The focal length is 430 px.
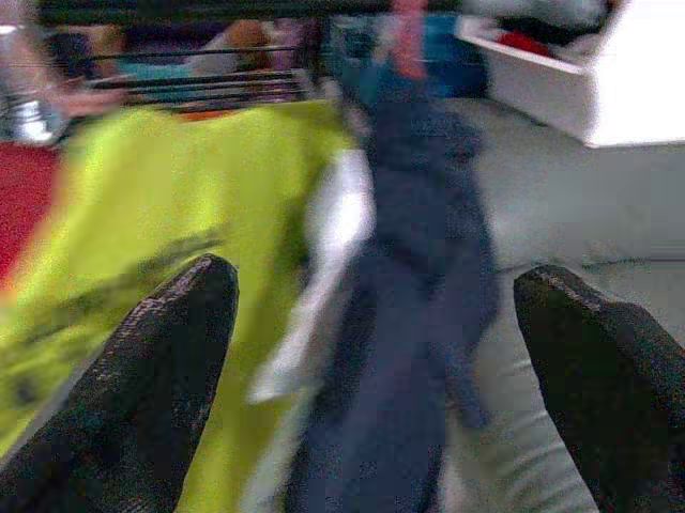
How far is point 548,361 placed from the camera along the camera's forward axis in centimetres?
9.0

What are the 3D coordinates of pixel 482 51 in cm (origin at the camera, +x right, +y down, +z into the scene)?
(27.7, -39.7, 85.6)

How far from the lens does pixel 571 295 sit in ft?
0.27

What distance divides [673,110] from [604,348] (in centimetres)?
72.3

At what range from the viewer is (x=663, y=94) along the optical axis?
1.945 ft

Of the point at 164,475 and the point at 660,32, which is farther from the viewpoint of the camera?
the point at 660,32

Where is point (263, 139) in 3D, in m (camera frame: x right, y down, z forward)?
(-0.056, -0.079, 0.306)

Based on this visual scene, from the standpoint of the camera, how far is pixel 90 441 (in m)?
0.05

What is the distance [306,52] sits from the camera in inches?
40.90

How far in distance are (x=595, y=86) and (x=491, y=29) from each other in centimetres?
32.9

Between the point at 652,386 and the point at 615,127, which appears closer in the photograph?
the point at 652,386

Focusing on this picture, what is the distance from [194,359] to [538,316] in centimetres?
7.1

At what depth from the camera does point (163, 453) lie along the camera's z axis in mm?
68

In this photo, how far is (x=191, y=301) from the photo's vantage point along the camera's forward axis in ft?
0.26

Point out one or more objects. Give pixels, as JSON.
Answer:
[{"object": "navy garment", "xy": [412, 277]}]

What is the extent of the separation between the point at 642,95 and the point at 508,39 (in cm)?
31.3

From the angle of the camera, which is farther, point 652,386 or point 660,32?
point 660,32

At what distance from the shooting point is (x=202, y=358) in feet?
0.27
